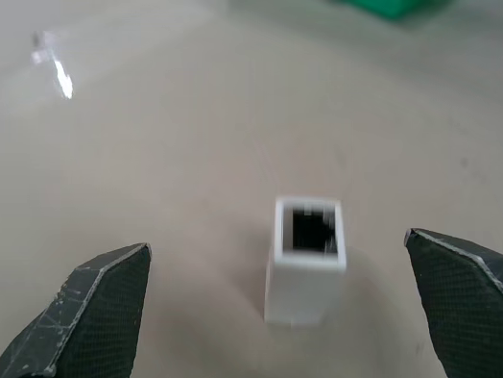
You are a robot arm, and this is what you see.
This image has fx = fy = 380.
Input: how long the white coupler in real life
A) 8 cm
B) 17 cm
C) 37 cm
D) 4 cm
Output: D)
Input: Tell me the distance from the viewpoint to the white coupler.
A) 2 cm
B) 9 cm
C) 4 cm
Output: B)
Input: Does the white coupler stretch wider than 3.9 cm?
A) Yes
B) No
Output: B)
